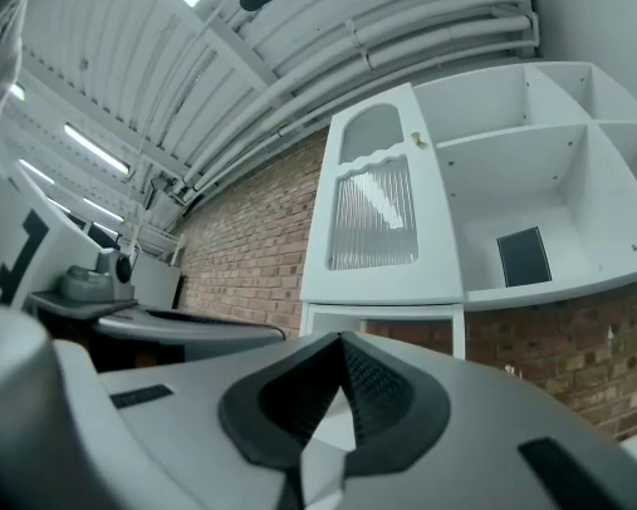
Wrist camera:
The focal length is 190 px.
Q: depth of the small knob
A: 0.32 m
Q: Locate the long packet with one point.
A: I don't see a long packet.
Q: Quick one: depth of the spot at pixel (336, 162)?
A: 0.48 m
